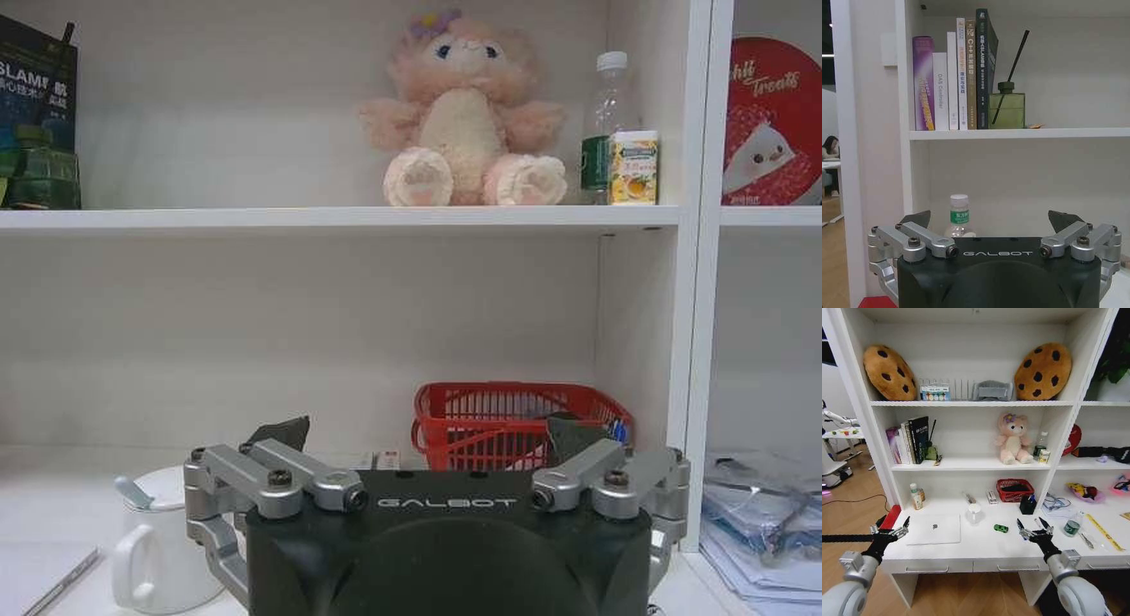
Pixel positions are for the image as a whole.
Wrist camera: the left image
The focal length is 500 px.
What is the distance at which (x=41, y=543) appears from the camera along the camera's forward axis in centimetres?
49.2

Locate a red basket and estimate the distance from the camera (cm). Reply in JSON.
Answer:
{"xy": [514, 424], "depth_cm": 54.4}

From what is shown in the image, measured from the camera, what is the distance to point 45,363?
776 millimetres

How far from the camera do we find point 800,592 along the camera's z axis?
0.431 metres

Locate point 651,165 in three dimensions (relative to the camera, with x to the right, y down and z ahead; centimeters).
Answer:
(24.4, -14.7, 50.2)

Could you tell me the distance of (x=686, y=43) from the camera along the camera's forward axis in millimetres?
453

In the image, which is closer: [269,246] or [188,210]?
[188,210]

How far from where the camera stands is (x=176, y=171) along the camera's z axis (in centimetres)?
73.1

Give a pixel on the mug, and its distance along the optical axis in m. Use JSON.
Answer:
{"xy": [164, 539], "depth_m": 0.405}

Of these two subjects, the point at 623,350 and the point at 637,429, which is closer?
the point at 637,429

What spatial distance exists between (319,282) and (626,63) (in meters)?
0.471

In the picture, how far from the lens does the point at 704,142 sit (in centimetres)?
45.7

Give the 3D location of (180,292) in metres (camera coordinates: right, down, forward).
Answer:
(-0.338, -0.030, 0.749)

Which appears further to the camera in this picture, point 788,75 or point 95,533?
point 788,75

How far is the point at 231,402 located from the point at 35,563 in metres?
0.324

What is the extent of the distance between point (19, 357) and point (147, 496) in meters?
0.545

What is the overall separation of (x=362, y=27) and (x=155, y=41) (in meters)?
0.298

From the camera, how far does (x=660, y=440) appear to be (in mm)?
503

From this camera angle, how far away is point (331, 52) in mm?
698
